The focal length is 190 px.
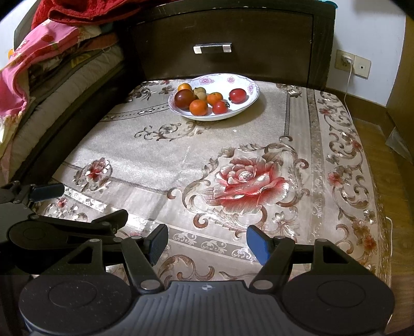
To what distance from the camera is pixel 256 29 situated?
30.2 centimetres

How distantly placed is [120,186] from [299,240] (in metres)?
0.259

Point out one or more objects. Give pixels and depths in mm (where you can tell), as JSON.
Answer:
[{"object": "wall socket", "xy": [356, 63]}, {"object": "dark red tomato", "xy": [184, 99], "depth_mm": 337}, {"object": "white floral bowl", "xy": [251, 88], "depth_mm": 351}]

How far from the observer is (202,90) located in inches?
14.57

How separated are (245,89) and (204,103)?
106 millimetres

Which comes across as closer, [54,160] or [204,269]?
[204,269]

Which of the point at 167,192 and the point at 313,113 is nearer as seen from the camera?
the point at 167,192

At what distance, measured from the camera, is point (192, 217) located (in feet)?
0.760

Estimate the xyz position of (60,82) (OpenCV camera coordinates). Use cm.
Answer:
(-33.9, -22.8, 29.7)

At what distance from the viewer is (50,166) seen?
311 millimetres

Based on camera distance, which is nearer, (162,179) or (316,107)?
(162,179)

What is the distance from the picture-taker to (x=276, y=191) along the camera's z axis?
0.761 feet

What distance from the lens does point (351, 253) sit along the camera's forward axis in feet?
0.528

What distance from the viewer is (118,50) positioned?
0.418m

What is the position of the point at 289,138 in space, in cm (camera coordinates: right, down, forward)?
(13.0, -6.9, 28.5)

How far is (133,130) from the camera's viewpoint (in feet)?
1.200

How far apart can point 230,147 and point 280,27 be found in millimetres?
291

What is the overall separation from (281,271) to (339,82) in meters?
0.886
